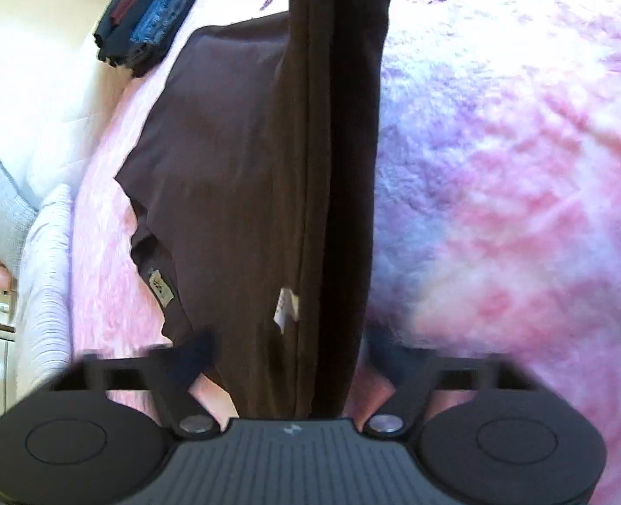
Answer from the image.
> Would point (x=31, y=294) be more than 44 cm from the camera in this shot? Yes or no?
yes
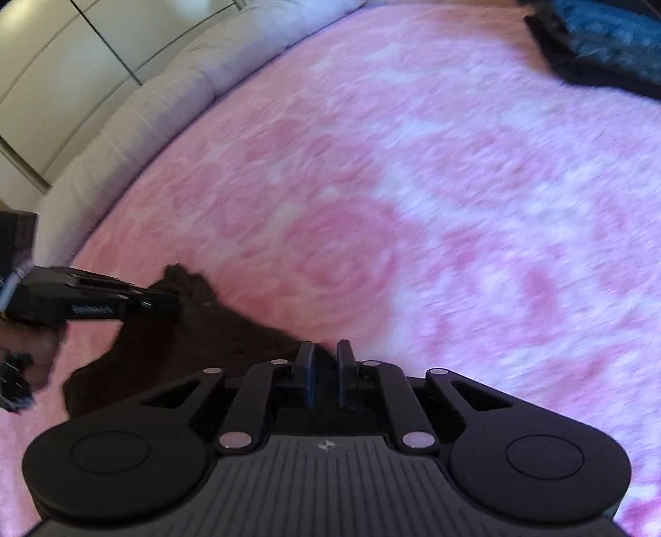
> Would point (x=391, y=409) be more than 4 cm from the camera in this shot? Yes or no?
yes
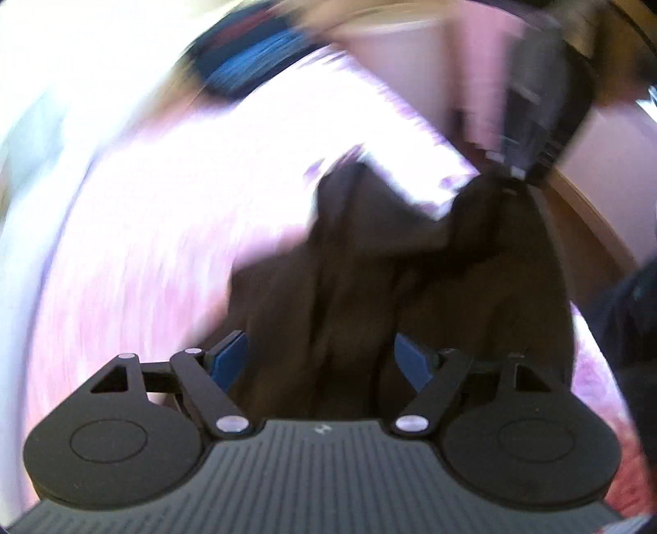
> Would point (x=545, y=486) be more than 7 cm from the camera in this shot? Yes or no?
no
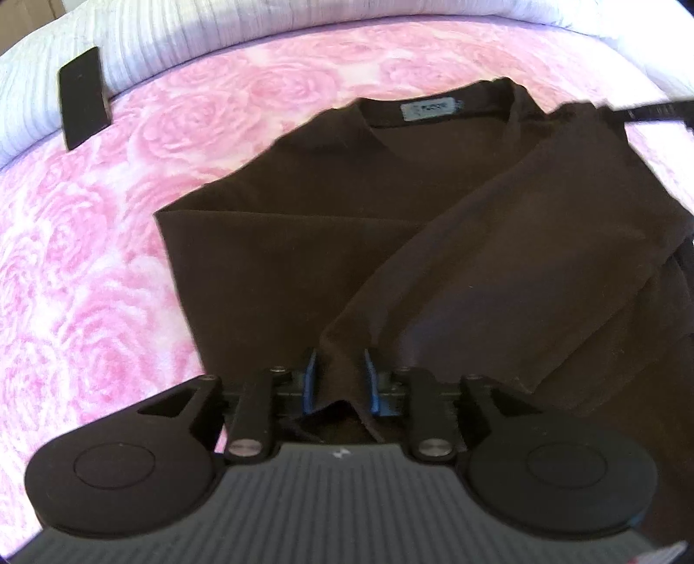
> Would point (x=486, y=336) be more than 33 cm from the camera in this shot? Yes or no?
no
